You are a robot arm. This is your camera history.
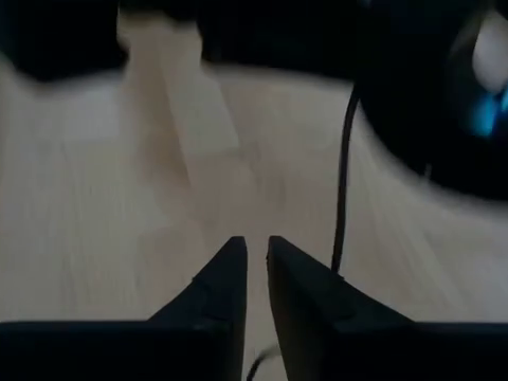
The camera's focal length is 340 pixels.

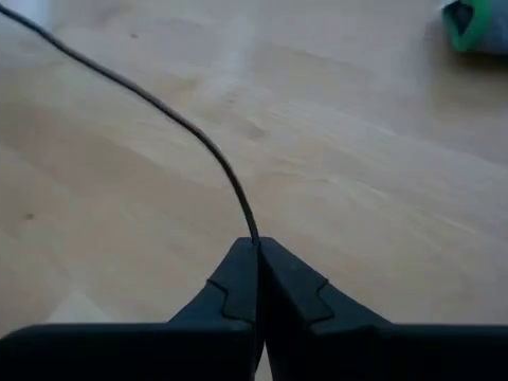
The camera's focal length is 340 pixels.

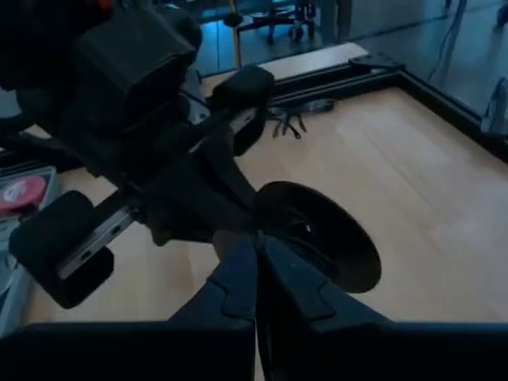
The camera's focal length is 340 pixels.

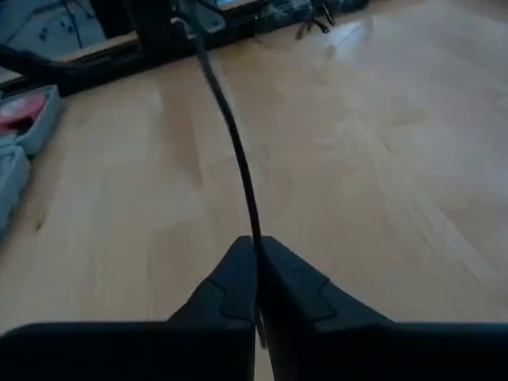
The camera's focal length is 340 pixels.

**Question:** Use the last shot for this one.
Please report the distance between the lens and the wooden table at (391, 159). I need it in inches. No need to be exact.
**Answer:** Looks like 9 inches.

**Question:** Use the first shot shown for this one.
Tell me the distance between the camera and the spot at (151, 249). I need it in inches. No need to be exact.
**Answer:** I'd say 8 inches.

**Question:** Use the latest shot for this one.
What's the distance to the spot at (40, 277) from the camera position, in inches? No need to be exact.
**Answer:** I'd estimate 9 inches.

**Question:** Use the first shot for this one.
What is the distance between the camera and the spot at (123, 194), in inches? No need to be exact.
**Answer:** 9 inches, roughly.

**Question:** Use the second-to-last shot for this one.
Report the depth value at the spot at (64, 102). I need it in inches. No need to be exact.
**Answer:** I'd estimate 7 inches.

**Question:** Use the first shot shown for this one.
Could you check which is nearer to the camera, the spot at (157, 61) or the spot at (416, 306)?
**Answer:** The spot at (416, 306), it seems.

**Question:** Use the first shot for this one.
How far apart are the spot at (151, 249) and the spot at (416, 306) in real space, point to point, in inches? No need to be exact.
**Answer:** Close to 6 inches.

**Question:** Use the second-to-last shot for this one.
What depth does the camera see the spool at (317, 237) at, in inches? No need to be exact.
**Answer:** Estimated at 7 inches.

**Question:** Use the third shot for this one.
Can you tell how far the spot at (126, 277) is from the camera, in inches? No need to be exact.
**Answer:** It's 13 inches away.

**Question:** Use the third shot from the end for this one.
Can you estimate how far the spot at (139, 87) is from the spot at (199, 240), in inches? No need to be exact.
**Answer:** They're about 5 inches apart.

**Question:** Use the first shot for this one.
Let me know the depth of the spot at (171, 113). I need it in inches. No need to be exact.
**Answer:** I'd estimate 11 inches.

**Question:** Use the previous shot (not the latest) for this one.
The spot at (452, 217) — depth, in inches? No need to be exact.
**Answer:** It's 13 inches away.

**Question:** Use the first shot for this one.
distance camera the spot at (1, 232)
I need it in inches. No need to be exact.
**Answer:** About 8 inches.

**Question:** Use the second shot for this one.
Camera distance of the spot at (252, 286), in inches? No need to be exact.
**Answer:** It's 3 inches away.

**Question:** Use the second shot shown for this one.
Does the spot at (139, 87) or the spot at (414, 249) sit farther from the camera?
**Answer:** The spot at (139, 87) sits farther back.

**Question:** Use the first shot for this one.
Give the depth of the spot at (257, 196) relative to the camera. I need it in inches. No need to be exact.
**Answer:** Roughly 9 inches from the viewpoint.

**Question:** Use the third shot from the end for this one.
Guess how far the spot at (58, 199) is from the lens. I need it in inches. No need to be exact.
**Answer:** Approximately 8 inches.

